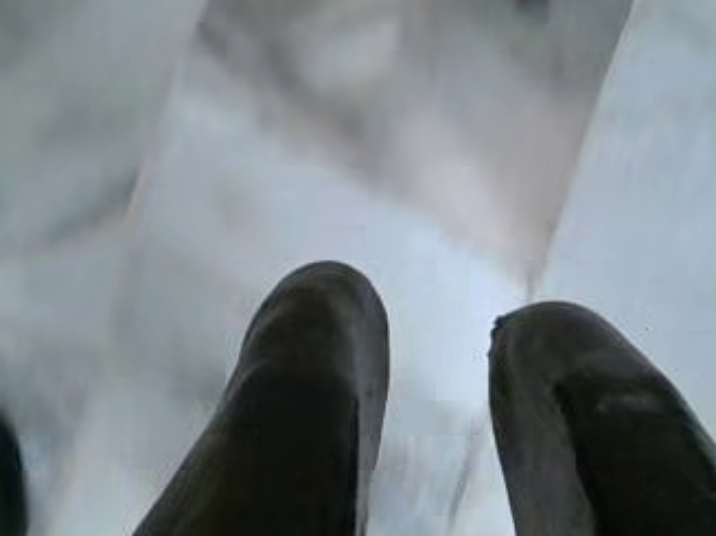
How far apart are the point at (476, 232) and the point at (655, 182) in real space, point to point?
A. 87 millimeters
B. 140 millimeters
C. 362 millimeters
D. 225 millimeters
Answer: B.
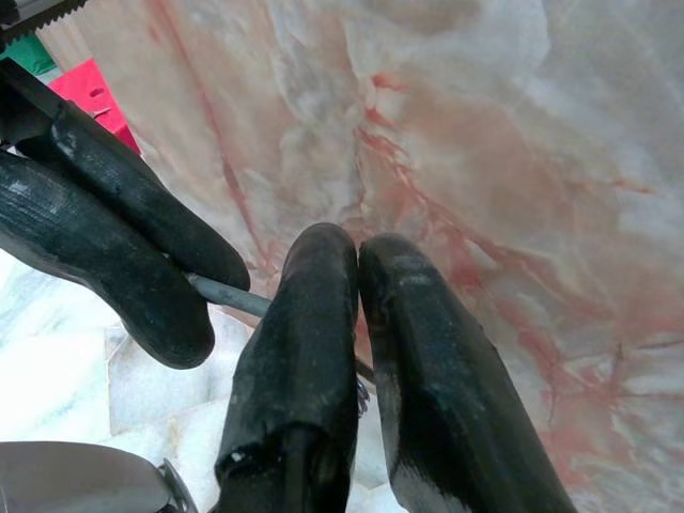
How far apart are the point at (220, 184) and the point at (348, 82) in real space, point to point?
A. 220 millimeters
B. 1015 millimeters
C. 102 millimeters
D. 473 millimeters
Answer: A.
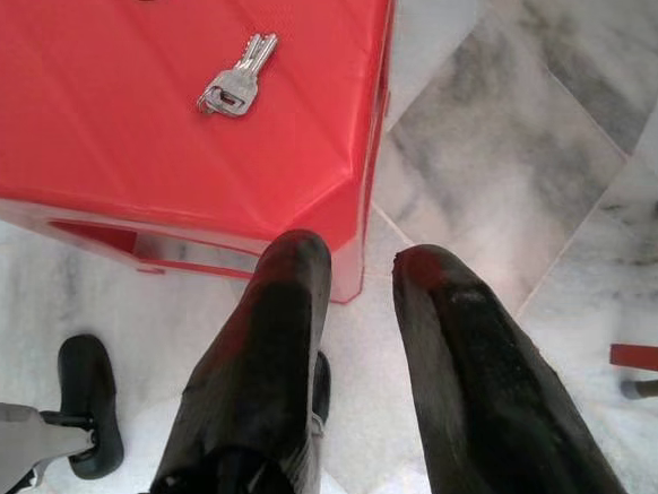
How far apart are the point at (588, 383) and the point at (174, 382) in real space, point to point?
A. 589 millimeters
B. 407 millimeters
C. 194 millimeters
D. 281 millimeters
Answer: A.
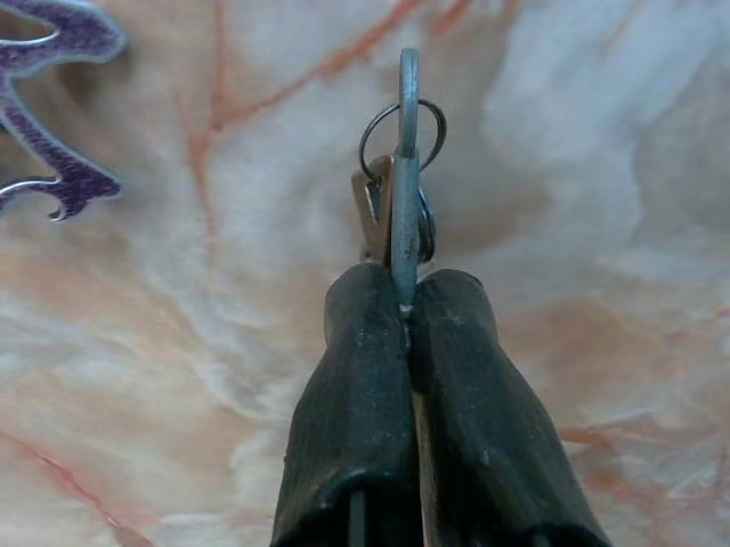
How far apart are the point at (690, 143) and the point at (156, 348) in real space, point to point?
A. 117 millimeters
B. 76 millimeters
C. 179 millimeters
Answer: C.
